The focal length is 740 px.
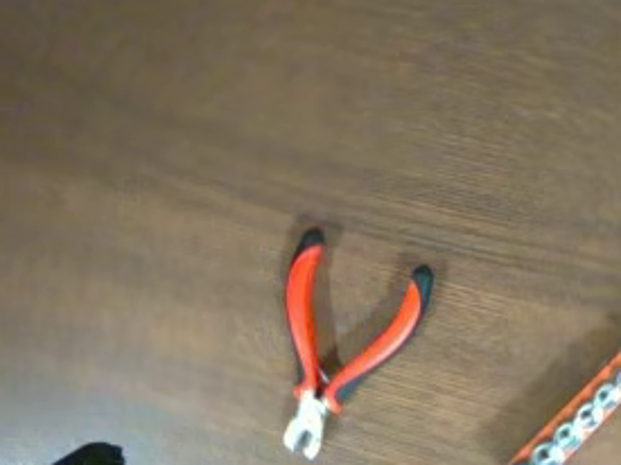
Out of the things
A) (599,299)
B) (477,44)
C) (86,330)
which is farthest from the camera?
(86,330)

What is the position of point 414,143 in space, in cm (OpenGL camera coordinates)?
(5.5, 4.6, -37.5)

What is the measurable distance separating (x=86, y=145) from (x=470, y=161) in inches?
8.02

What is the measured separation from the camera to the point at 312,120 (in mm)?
388

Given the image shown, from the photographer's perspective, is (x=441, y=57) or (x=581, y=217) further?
(x=441, y=57)

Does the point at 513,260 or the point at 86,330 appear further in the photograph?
the point at 86,330

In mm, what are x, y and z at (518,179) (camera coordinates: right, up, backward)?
(106, 27, -361)

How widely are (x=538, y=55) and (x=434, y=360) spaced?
16.5cm

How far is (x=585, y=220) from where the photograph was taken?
1.154 feet

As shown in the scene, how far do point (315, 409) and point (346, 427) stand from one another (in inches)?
0.75

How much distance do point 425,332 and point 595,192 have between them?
11.1 cm

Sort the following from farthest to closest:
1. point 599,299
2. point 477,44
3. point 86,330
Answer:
point 86,330 → point 477,44 → point 599,299

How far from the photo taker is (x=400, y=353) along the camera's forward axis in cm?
36.6

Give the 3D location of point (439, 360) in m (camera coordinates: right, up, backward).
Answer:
(0.065, -0.064, -0.362)

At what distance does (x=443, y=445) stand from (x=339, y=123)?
17.2cm

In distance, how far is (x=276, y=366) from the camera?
380mm

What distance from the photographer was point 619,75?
1.162 feet

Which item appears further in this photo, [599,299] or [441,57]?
[441,57]

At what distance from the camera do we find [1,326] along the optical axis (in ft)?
1.36

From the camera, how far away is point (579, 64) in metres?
0.36

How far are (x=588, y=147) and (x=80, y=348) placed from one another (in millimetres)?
281

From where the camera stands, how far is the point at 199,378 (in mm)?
388

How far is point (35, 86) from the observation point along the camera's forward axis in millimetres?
424
